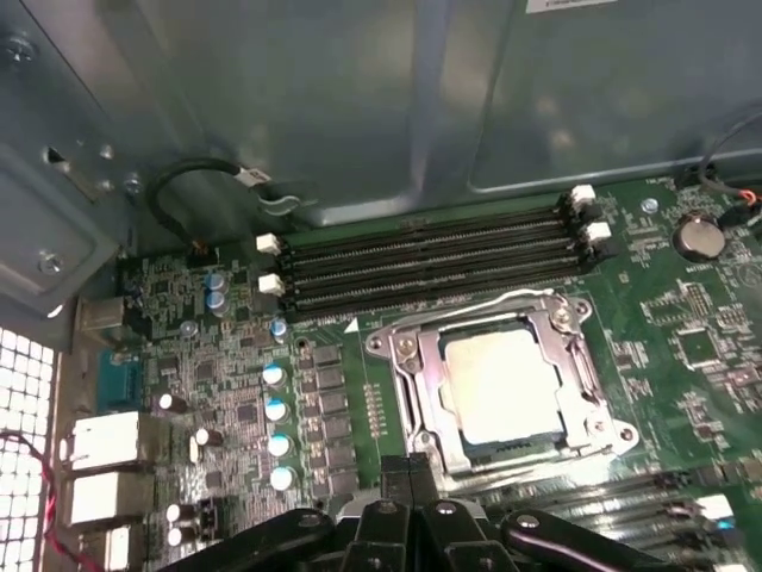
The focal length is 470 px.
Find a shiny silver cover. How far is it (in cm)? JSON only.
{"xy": [411, 386], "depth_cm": 19.6}
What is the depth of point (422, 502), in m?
0.124
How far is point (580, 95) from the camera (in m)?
0.181
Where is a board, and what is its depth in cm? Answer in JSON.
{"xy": [228, 381], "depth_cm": 20.3}
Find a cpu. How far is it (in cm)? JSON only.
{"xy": [500, 384], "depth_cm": 19.2}
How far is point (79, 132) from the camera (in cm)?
15.2
